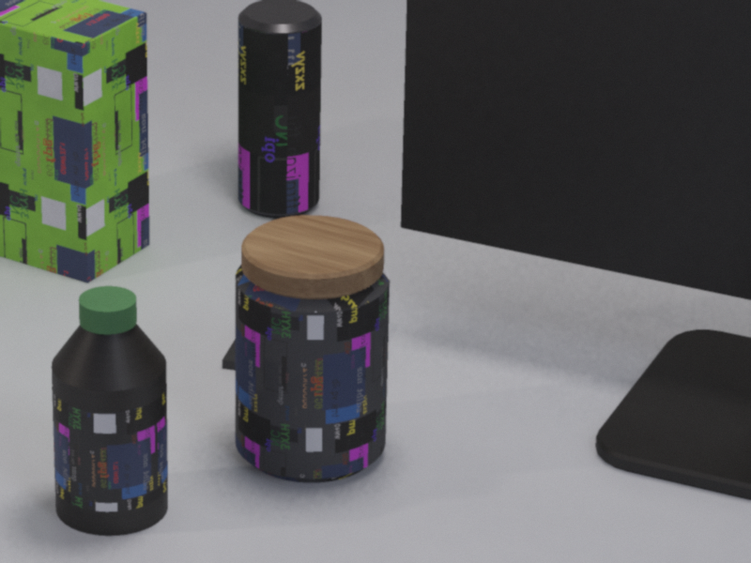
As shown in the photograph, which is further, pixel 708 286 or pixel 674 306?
pixel 674 306

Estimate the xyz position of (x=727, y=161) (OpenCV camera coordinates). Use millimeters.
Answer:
(192, -65, 1646)

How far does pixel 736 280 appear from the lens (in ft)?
5.490

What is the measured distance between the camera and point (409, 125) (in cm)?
171.9

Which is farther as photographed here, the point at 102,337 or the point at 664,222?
the point at 664,222

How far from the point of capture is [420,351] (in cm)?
178.1

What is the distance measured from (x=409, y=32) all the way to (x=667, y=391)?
0.253 meters

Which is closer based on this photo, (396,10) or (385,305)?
(385,305)

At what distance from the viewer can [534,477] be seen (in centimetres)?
165.1

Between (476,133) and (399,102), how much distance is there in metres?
0.418

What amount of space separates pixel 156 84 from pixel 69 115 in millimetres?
333

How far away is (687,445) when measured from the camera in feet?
5.467

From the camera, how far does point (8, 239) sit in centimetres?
187.3

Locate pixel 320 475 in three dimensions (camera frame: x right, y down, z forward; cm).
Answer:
(-3.0, 10.5, 163.2)

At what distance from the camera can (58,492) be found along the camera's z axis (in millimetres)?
1594

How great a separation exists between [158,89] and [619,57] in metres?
0.561

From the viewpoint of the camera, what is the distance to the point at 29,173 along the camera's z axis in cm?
184.3
